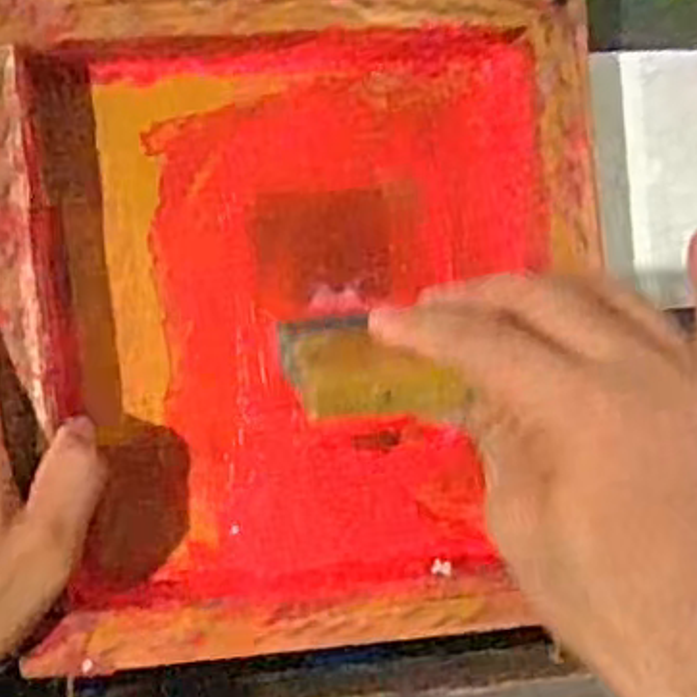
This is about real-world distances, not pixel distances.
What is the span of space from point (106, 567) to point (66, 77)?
201 millimetres

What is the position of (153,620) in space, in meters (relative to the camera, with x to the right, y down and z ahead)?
(-0.075, 0.104, 0.424)

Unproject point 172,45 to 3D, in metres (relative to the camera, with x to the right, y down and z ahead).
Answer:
(-0.073, -0.125, 0.471)

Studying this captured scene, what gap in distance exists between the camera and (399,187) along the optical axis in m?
0.485

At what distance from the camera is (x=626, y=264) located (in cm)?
51.3

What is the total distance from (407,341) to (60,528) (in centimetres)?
13.9

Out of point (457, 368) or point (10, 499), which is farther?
point (10, 499)

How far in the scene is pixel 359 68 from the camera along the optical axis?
1.579ft

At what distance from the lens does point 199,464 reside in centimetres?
47.1

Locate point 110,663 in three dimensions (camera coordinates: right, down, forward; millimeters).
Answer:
(-90, 119, 418)

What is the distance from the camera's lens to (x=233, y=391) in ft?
1.560

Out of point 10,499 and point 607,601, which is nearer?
point 607,601

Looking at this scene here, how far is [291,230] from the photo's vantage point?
483 millimetres

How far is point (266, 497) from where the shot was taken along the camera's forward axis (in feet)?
1.564

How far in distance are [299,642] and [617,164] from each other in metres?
0.252

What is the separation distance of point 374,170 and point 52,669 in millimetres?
241

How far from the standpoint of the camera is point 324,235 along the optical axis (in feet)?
1.591

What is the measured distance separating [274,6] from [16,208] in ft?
0.415

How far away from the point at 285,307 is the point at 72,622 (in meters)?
0.157

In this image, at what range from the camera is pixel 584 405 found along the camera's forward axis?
33.0cm
